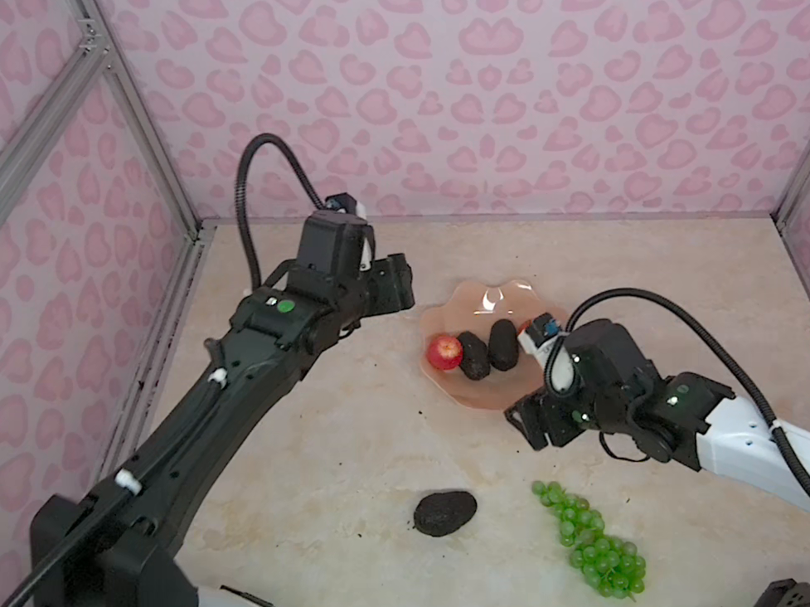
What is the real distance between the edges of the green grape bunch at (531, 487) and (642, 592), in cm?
18.7
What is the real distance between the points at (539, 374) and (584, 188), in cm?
41.5
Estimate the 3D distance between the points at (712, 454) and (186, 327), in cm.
88.1
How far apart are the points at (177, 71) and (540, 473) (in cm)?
86.0
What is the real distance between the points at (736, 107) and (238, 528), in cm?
104.2
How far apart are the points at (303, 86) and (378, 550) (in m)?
0.733
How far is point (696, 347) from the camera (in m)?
0.625
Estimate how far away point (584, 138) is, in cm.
113.1
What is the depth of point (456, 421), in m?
0.957
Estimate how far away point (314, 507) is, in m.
0.878
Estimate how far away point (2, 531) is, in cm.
77.0
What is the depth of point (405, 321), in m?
1.082
